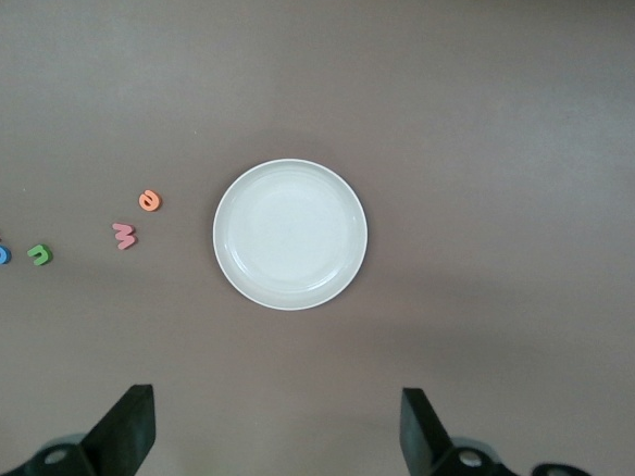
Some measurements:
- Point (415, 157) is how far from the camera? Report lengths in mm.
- 551 millimetres
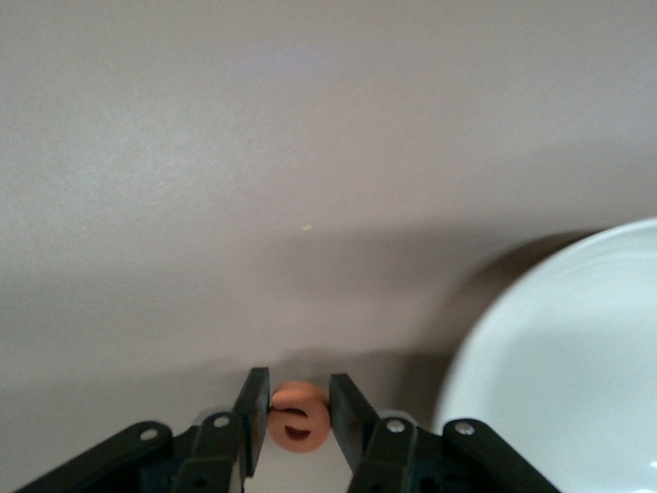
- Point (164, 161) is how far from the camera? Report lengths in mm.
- 181 millimetres
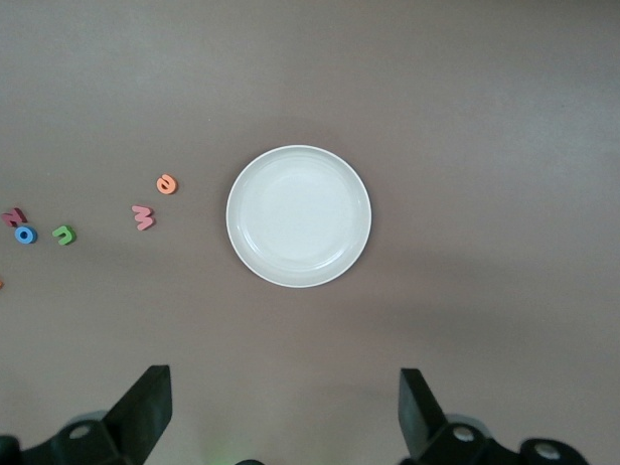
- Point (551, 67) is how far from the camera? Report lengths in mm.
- 512 millimetres
